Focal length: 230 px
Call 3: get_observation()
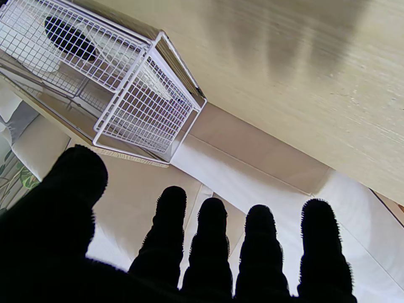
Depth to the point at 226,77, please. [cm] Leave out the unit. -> 29.1
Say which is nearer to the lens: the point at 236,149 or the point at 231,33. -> point at 231,33
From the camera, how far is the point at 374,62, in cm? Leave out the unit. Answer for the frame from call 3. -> 14.3
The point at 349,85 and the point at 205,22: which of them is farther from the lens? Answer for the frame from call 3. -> point at 205,22
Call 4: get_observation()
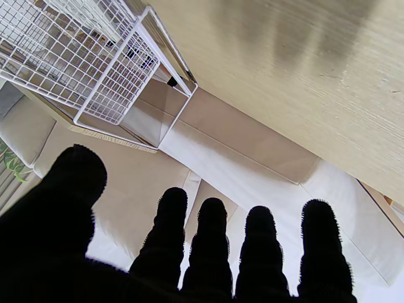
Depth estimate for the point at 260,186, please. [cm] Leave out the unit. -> 46.8
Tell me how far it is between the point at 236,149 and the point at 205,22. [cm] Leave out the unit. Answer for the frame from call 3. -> 31.6
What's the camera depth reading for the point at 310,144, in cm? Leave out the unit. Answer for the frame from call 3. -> 33.7
